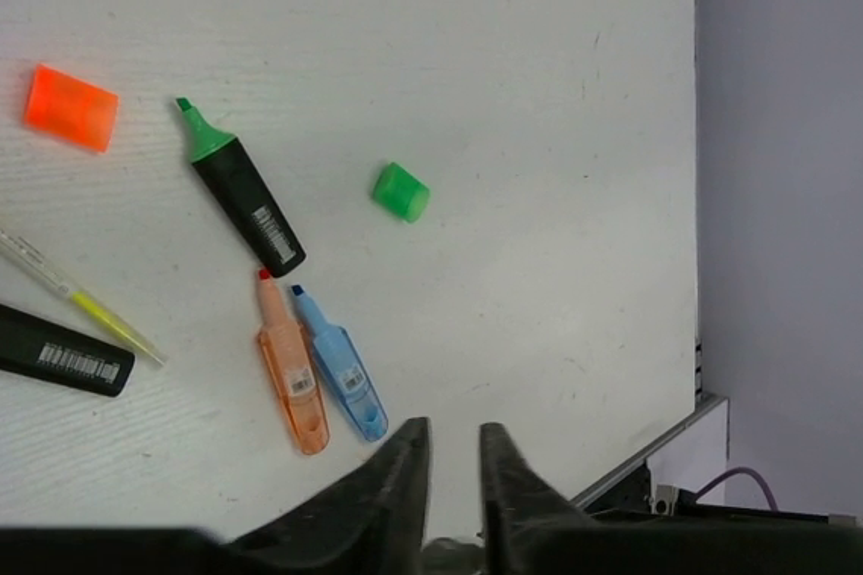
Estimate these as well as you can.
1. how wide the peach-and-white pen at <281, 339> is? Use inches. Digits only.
1
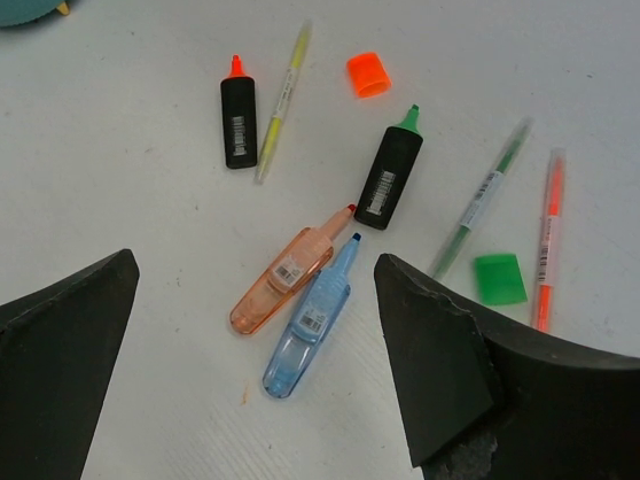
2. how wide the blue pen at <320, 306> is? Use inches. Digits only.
1
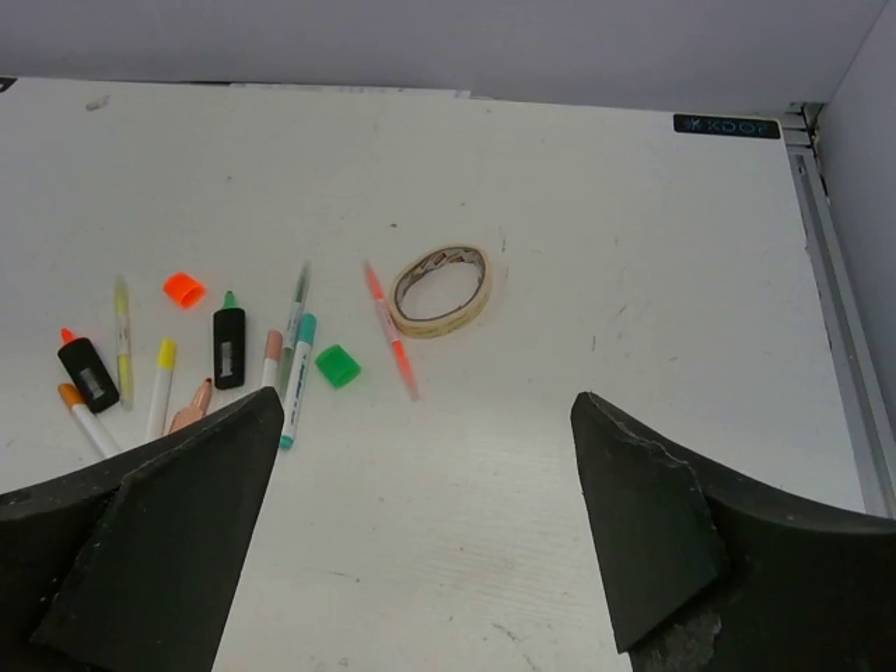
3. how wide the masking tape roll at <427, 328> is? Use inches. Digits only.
4
